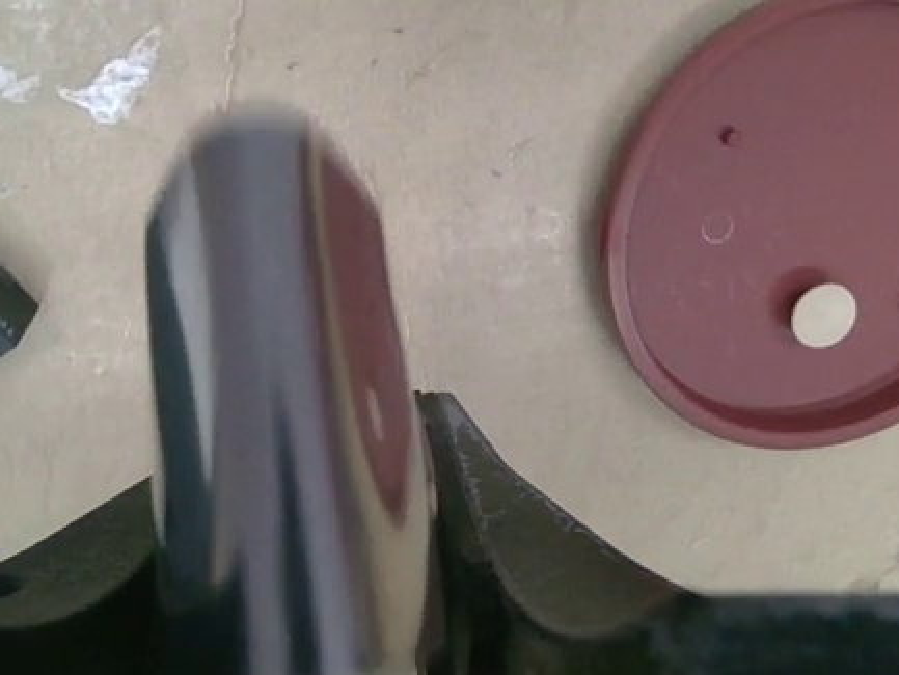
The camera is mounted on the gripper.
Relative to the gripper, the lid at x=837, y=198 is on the right.
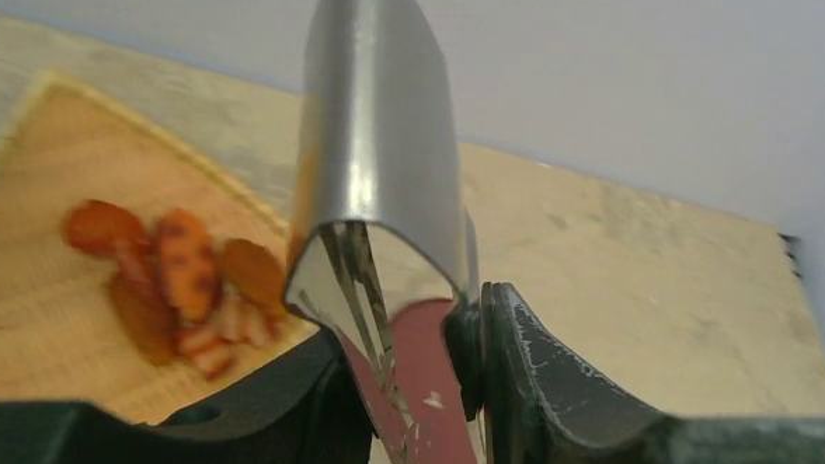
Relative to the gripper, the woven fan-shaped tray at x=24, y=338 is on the left.
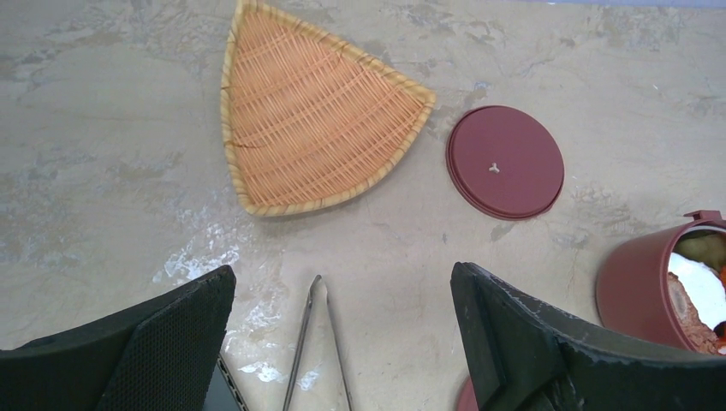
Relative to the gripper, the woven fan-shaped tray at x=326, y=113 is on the left.
